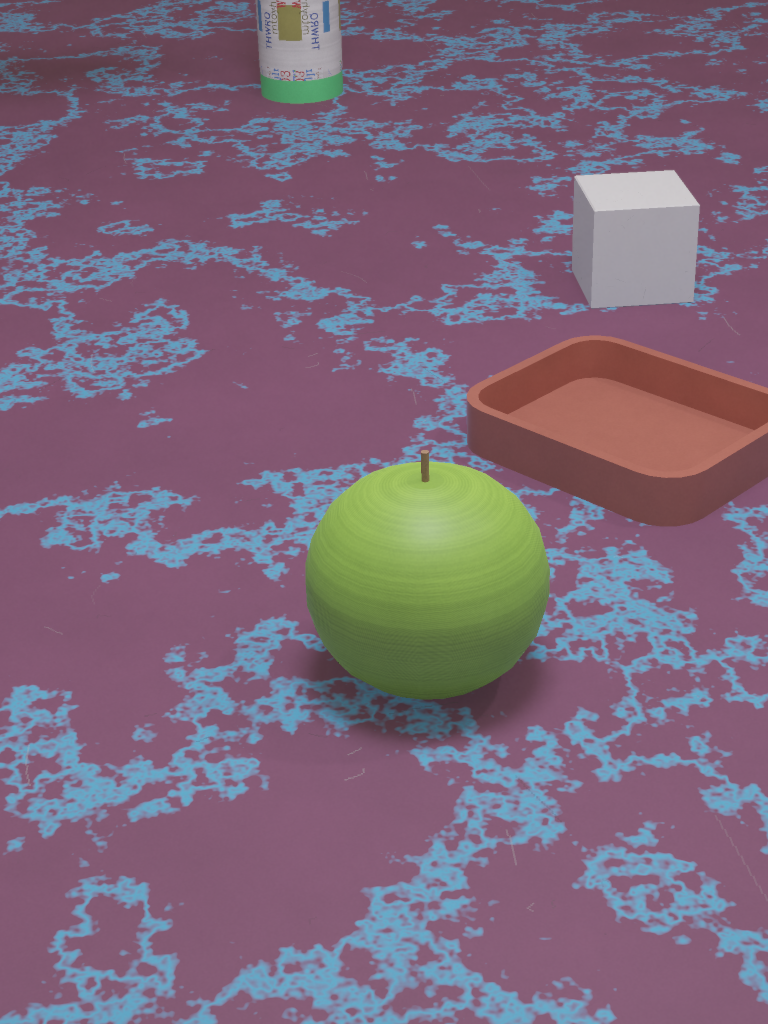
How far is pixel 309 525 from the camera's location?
665 millimetres

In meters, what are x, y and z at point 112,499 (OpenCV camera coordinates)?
(-0.108, -0.005, 0.687)

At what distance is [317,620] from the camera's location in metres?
0.547

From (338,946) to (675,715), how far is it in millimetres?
146

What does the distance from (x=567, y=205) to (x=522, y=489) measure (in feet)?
1.077

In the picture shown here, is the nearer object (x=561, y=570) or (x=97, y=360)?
(x=561, y=570)

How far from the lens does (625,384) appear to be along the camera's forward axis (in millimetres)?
758

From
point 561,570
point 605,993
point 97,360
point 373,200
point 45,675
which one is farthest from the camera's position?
point 373,200

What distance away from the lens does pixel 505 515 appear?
1.762ft

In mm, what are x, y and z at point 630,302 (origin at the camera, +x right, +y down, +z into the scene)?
(120, -102, 838)

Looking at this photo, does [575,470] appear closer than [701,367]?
Yes

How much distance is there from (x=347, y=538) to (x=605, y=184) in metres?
0.373

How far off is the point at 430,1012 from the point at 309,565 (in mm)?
157

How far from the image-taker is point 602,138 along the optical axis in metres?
1.068

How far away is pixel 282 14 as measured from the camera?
1.123 m

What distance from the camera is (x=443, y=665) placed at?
53.0 cm

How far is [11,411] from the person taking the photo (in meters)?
0.758

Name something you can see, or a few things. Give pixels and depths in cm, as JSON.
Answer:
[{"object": "tray", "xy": [625, 423], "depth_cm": 72.5}]
